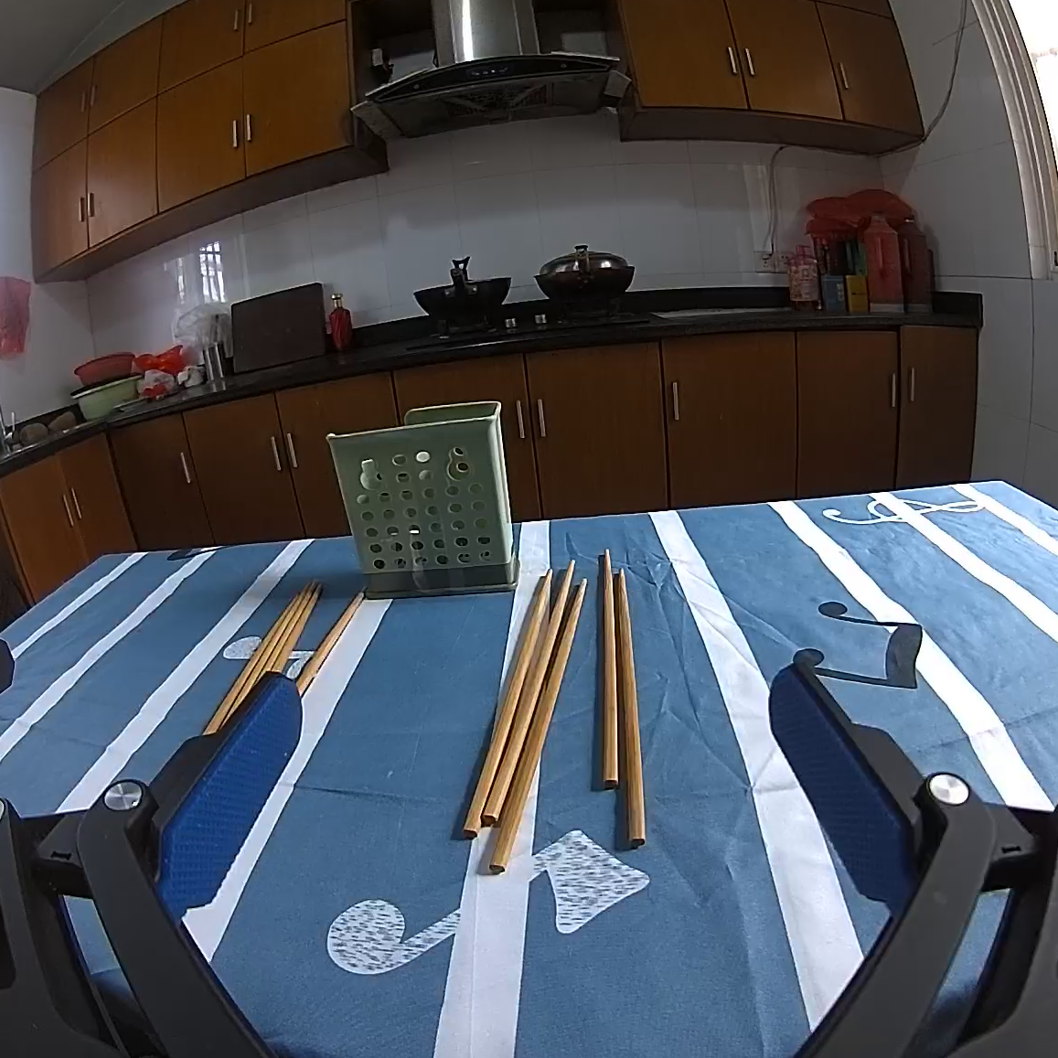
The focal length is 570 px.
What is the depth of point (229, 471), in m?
1.618
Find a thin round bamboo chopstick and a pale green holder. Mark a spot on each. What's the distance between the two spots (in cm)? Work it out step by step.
Thin round bamboo chopstick: at (535, 740), depth ≈ 28.2 cm
Pale green holder: at (423, 488), depth ≈ 42.1 cm
Gap across the image ≈ 16.2 cm
Depth gap = 42.1 − 28.2 = 13.9 cm
Total distance = √(gap across the image² + depth gap²) = √(16.2² + 13.9²) = 21.3 cm
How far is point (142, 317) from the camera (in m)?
1.982
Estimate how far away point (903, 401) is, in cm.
149.2
